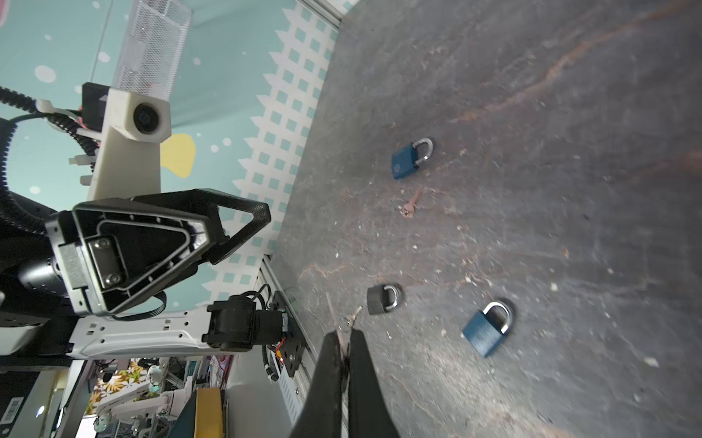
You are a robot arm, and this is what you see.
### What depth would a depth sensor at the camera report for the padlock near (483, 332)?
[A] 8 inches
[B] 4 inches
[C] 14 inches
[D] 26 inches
A

